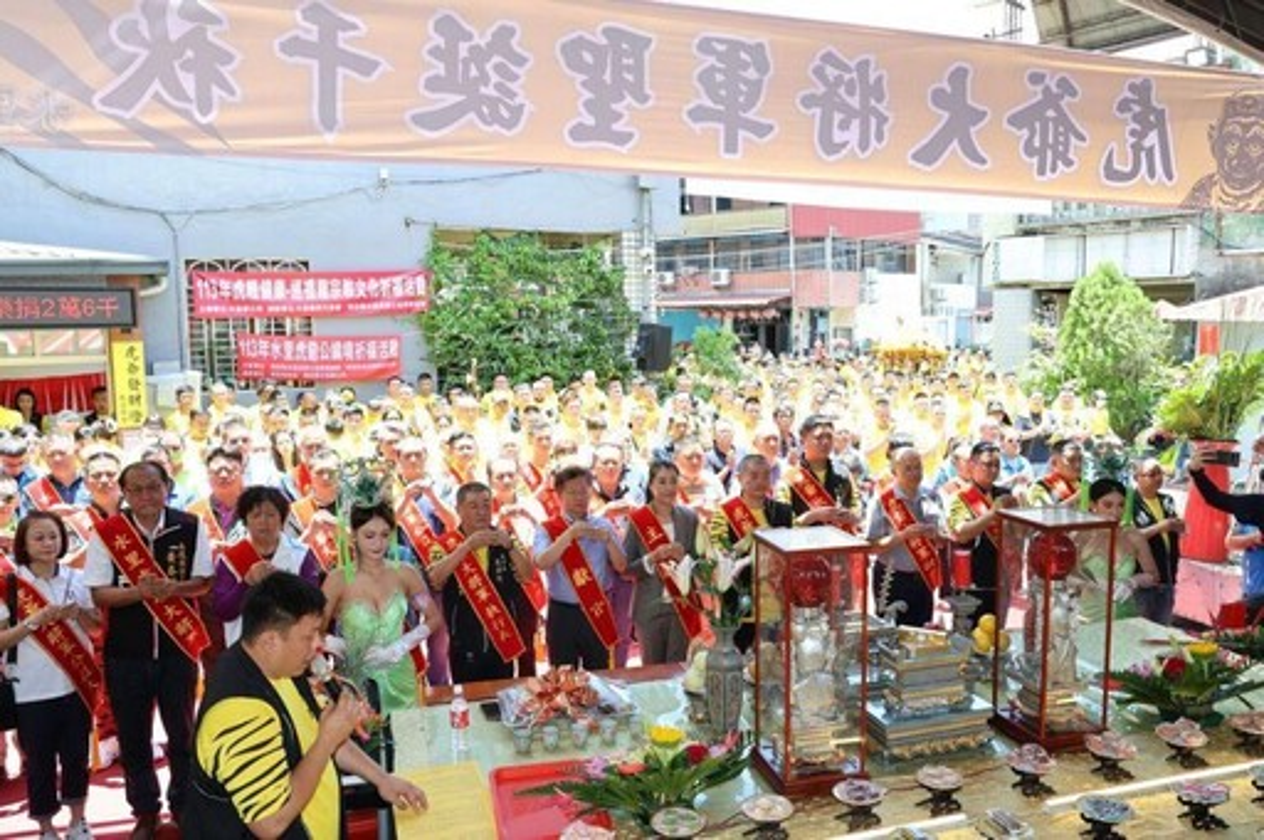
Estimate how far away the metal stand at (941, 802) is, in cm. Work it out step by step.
Edge pixels: (915, 805), (961, 804)
Real size ≈ 12.0 cm
Apparent size = sqrt((961 - 915)^2 + (805 - 804)^2) = 46 px
Focal length ≈ 980 px
Distance from the camera = focal length * real size / apparent size = 980 * 12.0 / 46 = 255.7 cm
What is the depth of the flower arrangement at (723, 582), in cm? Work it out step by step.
Edge pixels: (699, 525), (738, 627)
Real size ≈ 32.4 cm
Apparent size = sqrt((738 - 699)^2 + (627 - 525)^2) = 109 px
Distance from the camera = focal length * real size / apparent size = 980 * 32.4 / 109 = 291.3 cm
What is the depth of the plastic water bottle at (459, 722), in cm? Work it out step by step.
Edge pixels: (458, 684), (458, 761)
Real size ≈ 23.8 cm
Apparent size = 761 - 684 = 77 px
Distance from the camera = focal length * real size / apparent size = 980 * 23.8 / 77 = 302.9 cm
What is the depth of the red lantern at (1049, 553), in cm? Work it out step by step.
Edge pixels: (1027, 556), (1077, 556)
Real size ≈ 14.9 cm
Apparent size = 1077 - 1027 = 50 px
Distance from the camera = focal length * real size / apparent size = 980 * 14.9 / 50 = 292.0 cm
